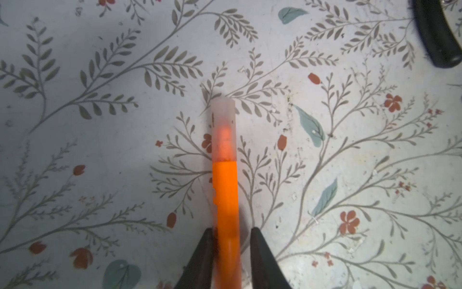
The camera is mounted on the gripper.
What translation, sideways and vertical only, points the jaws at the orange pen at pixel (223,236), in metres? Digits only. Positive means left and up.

[+0.003, +0.006]

